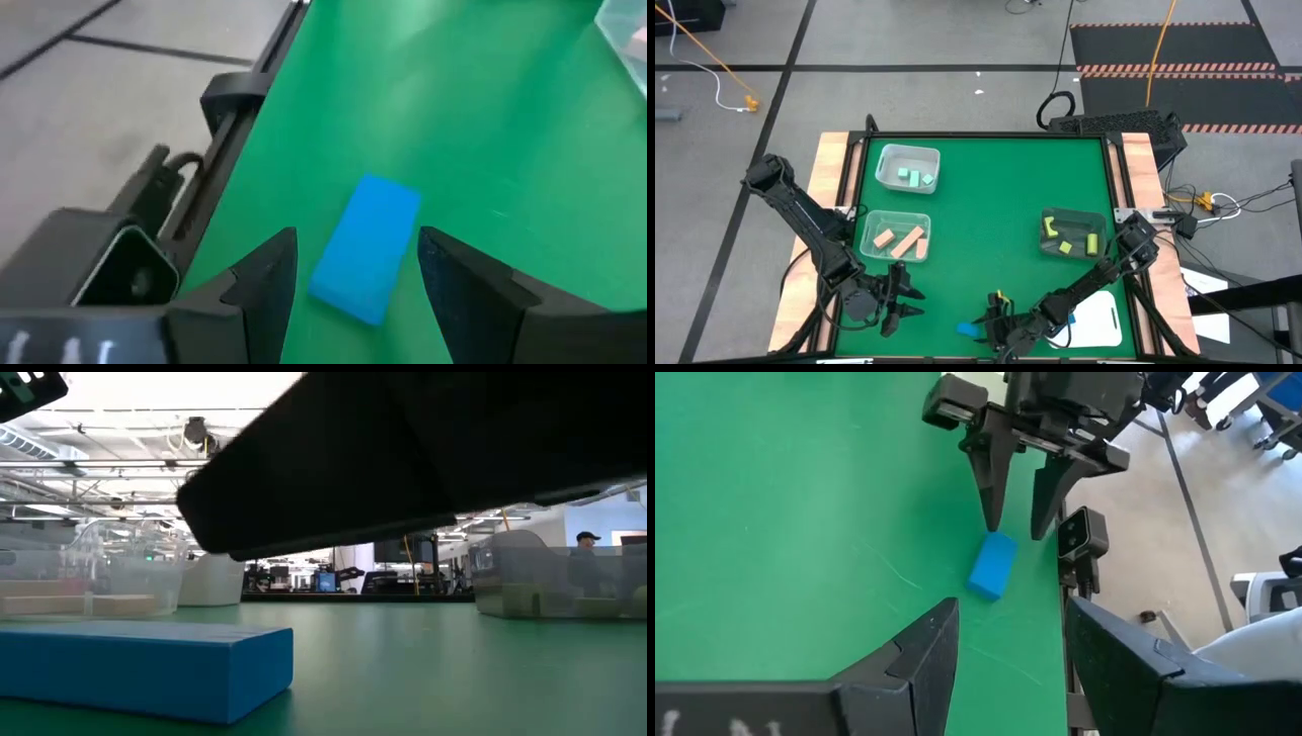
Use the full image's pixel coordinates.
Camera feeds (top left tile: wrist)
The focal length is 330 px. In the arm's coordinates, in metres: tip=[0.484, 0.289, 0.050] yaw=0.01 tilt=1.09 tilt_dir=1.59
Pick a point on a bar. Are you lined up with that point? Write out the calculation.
Bar: pixel (366, 248)
Spot straight below the gripper: (353, 269)
Error right in the picture ≈ 0.005 m
Error up in the picture ≈ 0.009 m
Picture right, in the arm's axes = (cos(yaw), sin(yaw)) = (cos(0.01), sin(0.01)) = (1.000, 0.010)
Picture up, in the arm's axes = (-sin(yaw), cos(yaw)) = (-0.010, 1.000)
Move = error right × picture right + error up × picture up = 0.005 × (1.000, 0.010) + 0.009 × (-0.010, 1.000) = (0.005, 0.009) m
Target = tip + move = (0.484, 0.289) + (0.005, 0.009) = (0.489, 0.298) m
Distance to move = √(0.005² + 0.009²) = 0.010 m
Lined up (within 0.02 m)? 0.010 < 0.02, so yes
